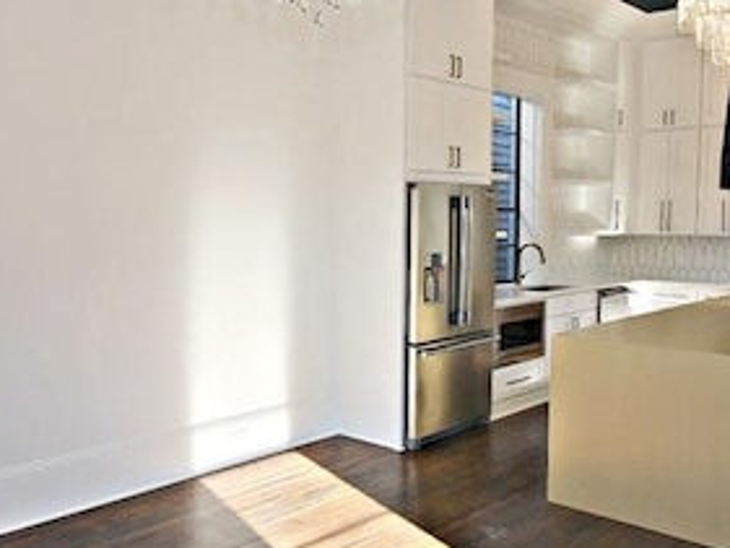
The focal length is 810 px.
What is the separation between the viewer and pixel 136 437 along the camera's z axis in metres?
4.10

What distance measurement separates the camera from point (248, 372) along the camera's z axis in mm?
4626

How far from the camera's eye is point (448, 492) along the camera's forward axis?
412 cm

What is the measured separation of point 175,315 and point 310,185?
120 cm

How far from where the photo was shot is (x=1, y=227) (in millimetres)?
3550

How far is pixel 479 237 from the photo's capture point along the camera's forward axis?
5134 millimetres

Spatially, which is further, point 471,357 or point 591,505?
point 471,357

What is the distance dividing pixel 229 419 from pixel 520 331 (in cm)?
223

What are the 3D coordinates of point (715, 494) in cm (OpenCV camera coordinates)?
(149, 94, 339)

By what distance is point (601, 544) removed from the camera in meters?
3.44

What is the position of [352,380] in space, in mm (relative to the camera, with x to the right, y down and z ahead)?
(-78, 672, 5083)

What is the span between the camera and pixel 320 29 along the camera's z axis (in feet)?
16.2

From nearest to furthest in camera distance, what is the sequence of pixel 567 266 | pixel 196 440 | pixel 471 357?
1. pixel 196 440
2. pixel 471 357
3. pixel 567 266

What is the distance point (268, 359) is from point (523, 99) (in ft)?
10.2

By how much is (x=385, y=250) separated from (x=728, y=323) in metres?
1.93

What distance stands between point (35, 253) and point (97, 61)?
94cm

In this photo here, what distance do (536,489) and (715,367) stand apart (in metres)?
1.20

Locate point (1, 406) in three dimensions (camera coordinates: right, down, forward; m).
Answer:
(-1.59, 0.59, 3.59)

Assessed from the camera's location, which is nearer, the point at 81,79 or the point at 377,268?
the point at 81,79

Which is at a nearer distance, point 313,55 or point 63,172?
point 63,172

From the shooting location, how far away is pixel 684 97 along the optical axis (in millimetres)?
6934

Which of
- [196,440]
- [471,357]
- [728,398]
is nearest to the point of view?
[728,398]

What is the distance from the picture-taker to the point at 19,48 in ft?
11.7
